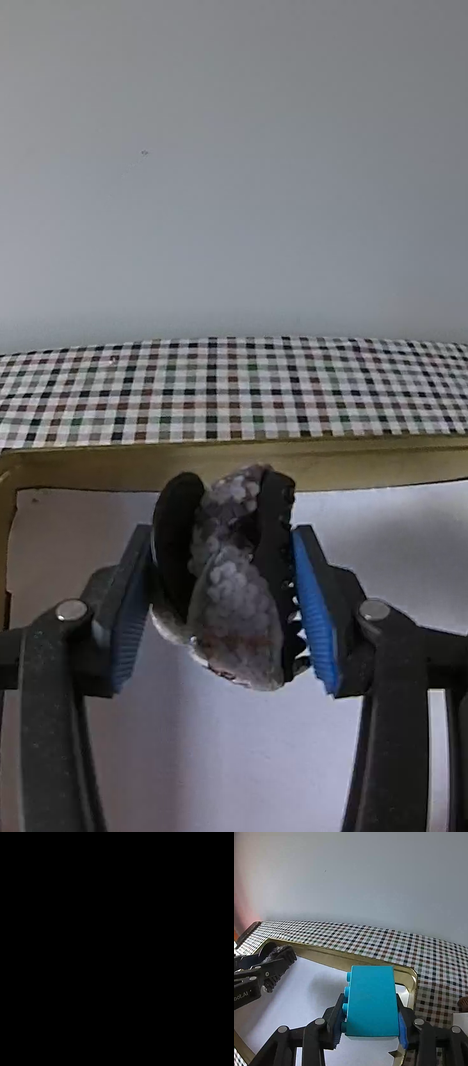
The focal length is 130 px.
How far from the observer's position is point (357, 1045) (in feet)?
0.42

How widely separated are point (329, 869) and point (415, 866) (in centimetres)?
17.6

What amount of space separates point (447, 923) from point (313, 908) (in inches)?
13.13

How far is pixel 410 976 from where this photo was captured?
143 millimetres

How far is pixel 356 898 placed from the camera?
26.8 cm

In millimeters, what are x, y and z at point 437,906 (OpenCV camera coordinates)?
(161, -88, 195)

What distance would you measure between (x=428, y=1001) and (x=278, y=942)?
0.30 meters

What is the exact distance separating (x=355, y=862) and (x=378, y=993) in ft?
0.79

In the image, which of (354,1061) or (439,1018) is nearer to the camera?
(354,1061)

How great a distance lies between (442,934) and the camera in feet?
0.74

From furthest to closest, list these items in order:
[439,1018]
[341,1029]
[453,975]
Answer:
[453,975], [439,1018], [341,1029]

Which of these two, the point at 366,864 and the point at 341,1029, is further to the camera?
the point at 366,864

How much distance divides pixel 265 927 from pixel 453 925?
0.60m

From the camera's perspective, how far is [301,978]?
8.51 inches

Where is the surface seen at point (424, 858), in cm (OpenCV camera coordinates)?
(11.7, -16.2, 15.4)

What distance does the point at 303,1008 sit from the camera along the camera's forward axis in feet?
0.57

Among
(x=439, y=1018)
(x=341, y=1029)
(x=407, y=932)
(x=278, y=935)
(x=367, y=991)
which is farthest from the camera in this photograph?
(x=278, y=935)

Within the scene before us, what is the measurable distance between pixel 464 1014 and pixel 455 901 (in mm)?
202

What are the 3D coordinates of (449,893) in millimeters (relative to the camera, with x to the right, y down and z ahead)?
(174, -109, 167)

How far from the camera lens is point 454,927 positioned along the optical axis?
201 millimetres

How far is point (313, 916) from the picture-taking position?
1.165ft

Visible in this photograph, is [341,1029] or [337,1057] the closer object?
[341,1029]

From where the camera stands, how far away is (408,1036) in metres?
0.06
